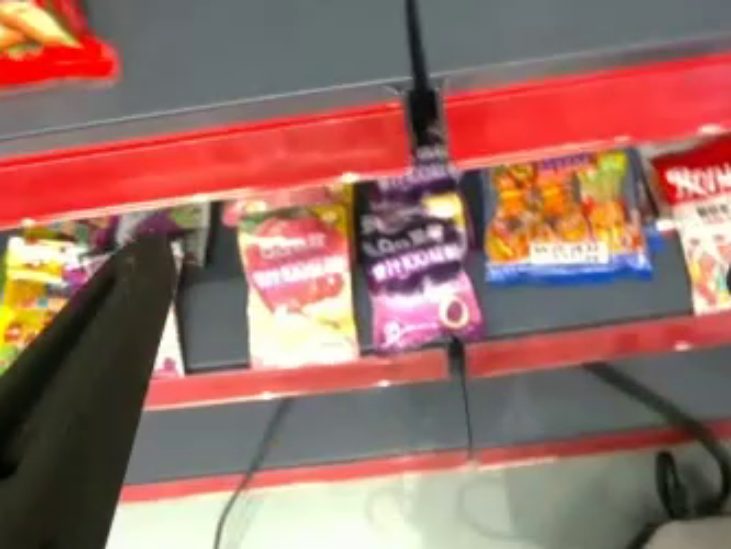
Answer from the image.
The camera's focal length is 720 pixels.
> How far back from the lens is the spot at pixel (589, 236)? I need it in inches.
Approx. 27.2in
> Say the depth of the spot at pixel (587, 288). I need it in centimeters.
Approx. 69.9cm
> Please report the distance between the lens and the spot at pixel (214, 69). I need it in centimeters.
Approx. 35.9cm
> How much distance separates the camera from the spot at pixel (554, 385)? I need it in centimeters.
Approx. 106.5cm
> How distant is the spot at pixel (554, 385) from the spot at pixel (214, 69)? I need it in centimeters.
Approx. 83.6cm
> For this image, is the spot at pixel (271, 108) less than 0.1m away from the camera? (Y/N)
N
